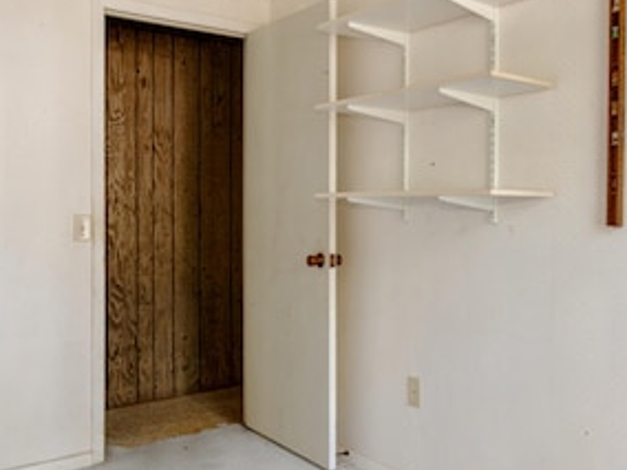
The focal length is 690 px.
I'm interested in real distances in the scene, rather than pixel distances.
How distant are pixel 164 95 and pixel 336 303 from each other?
6.15 feet

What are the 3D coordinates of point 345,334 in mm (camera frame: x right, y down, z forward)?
(154, 453, 3138)

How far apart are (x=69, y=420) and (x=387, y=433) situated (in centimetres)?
140

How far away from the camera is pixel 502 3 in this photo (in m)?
2.29

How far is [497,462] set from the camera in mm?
2382

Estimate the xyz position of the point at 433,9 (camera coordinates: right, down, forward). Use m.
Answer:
(0.43, -0.81, 2.41)

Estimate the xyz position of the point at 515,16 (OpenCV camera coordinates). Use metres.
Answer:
(0.69, -0.74, 2.27)

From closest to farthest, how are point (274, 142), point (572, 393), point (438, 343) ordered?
point (572, 393), point (438, 343), point (274, 142)

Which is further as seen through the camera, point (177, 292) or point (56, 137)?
point (177, 292)

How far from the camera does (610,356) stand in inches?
78.7

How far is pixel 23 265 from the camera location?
9.81 ft

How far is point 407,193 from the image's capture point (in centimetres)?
245

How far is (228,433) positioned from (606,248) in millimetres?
2263

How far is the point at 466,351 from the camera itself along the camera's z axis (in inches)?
98.5

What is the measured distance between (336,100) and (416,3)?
0.70 metres

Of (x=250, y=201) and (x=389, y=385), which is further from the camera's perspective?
(x=250, y=201)

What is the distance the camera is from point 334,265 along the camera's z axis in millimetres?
2978

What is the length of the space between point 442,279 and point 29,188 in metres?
1.77

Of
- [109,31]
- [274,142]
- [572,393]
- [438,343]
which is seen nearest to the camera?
[572,393]

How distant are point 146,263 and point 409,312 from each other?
204cm

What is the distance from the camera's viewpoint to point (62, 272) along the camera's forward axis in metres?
3.08

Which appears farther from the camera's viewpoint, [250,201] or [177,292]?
[177,292]

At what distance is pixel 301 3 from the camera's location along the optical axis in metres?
3.36
